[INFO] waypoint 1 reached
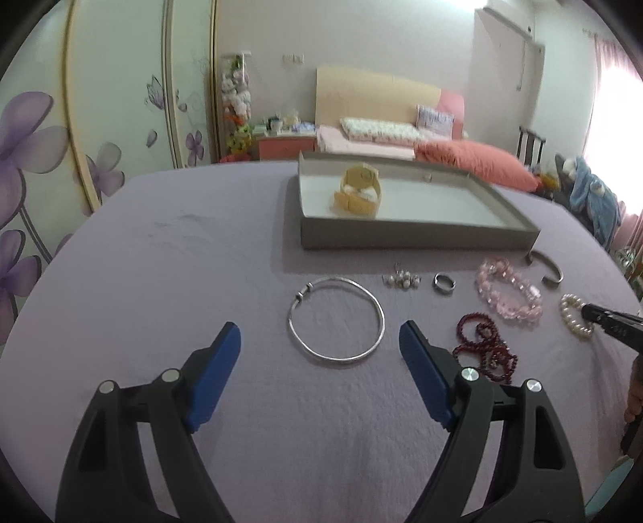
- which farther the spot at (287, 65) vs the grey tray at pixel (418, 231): The spot at (287, 65)
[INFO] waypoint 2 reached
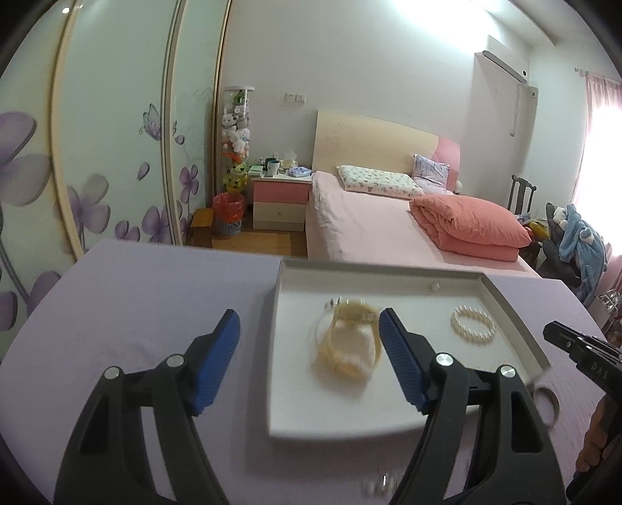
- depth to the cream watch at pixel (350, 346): 23.1 cm
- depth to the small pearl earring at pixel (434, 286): 32.2 cm
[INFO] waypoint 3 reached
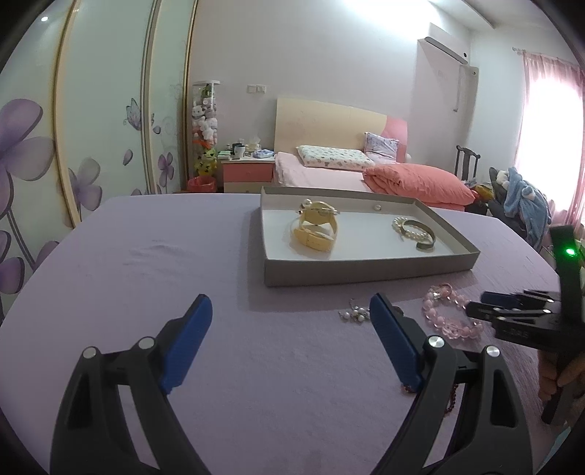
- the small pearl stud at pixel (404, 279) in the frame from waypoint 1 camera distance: 20.9 cm
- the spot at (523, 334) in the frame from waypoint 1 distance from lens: 16.4 cm
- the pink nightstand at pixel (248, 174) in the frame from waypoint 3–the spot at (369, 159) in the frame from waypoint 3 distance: 112.2 cm
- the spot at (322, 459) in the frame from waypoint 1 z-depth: 10.3 cm
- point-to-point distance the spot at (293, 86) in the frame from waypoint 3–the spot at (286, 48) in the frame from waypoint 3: 43.3 cm
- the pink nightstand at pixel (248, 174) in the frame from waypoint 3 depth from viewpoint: 191.5 cm
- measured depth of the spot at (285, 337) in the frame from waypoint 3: 18.0 cm
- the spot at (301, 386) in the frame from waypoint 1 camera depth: 13.8 cm
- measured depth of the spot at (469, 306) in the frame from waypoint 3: 19.0 cm
